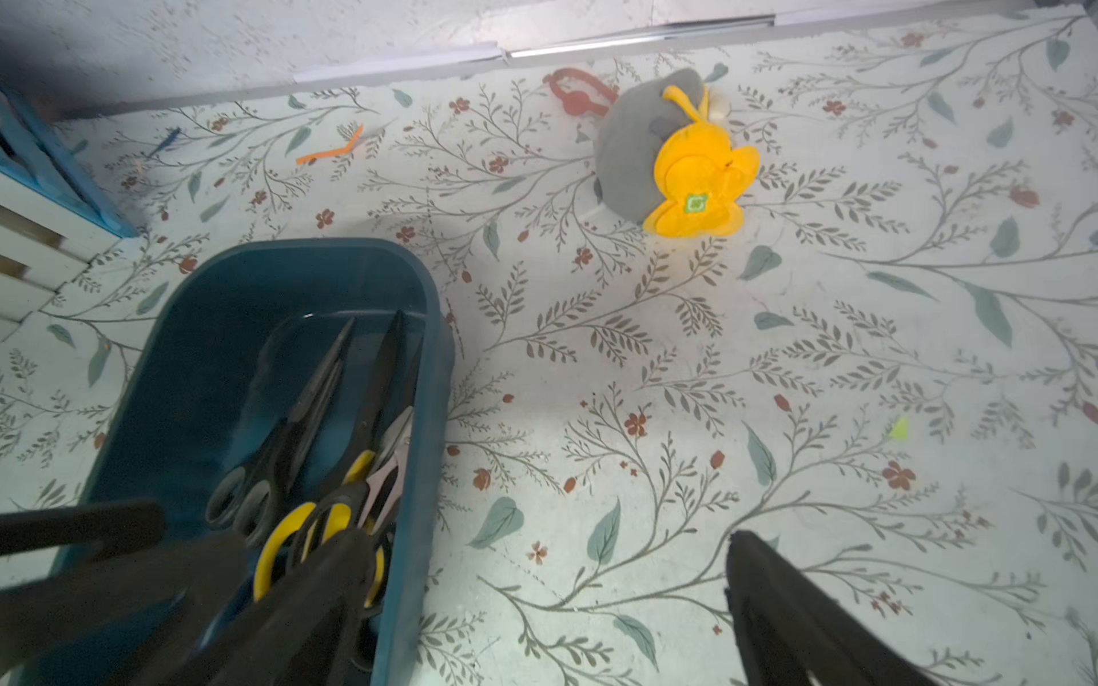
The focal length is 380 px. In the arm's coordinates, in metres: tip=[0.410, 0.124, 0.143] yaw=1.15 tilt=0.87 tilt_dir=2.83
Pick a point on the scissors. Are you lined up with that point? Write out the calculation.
Scissors: pixel (249, 494)
Spot straight below the gripper: (574, 528)
Gap right in the image ~ -0.186 m
Gap up in the image ~ 0.015 m
Image right, in the arm's axes = (cos(yaw), sin(yaw)) = (cos(1.15), sin(1.15)) = (0.408, 0.913)
Image up, in the arm's axes = (-sin(yaw), cos(yaw)) = (-0.913, 0.408)
Move = gap right * image right + gap up * image up = -0.186 * (0.408, 0.913) + 0.015 * (-0.913, 0.408) = (-0.090, -0.164) m
Target = tip + move = (0.410, 0.124) + (-0.090, -0.164) = (0.320, -0.040) m
Length of the move = sqrt((-0.090)**2 + (-0.164)**2) = 0.187 m
Lined up (within 0.02 m)? 0.187 >= 0.02, so no
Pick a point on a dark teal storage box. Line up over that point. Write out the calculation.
Dark teal storage box: pixel (249, 322)
Spot straight below the gripper: (574, 528)
Gap right in the image ~ -0.218 m
Gap up in the image ~ 0.117 m
Image right, in the arm's axes = (cos(yaw), sin(yaw)) = (cos(1.15), sin(1.15)) = (0.408, 0.913)
Image up, in the arm's axes = (-sin(yaw), cos(yaw)) = (-0.913, 0.408)
Move = gap right * image right + gap up * image up = -0.218 * (0.408, 0.913) + 0.117 * (-0.913, 0.408) = (-0.196, -0.151) m
Target = tip + move = (0.410, 0.124) + (-0.196, -0.151) = (0.214, -0.027) m
Length of the move = sqrt((-0.196)**2 + (-0.151)**2) = 0.247 m
Lined up before the move (within 0.02 m)? 0.247 >= 0.02, so no
